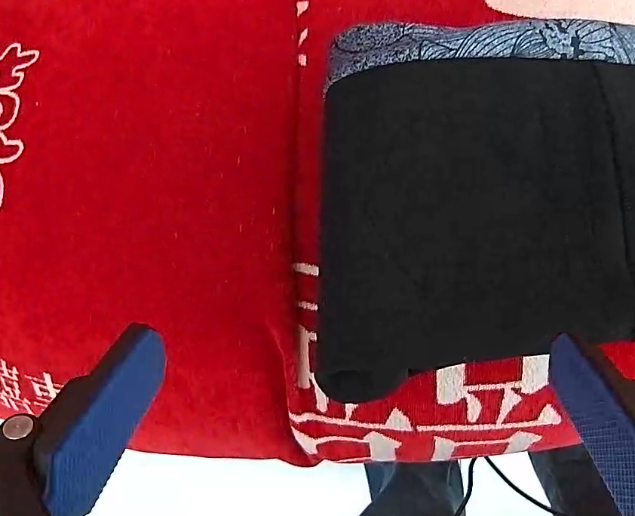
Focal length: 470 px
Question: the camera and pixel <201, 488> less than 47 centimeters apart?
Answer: No

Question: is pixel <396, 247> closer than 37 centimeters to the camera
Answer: Yes

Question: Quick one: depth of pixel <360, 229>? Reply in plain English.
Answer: Looks like 25.9 centimeters.

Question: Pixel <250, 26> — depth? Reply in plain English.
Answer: 34.5 centimeters.

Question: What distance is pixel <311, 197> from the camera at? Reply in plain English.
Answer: Its depth is about 32.1 centimeters.

